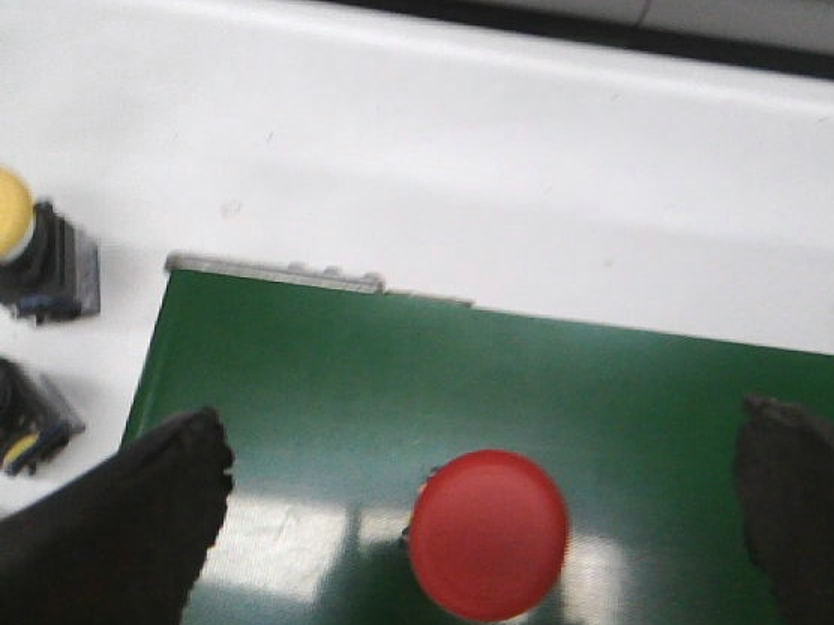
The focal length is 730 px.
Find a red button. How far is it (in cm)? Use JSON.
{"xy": [488, 526], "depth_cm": 17.0}
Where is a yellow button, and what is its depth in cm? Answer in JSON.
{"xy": [15, 194], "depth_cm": 25.6}
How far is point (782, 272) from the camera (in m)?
0.34
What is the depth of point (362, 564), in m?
0.23
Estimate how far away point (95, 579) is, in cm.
7.2
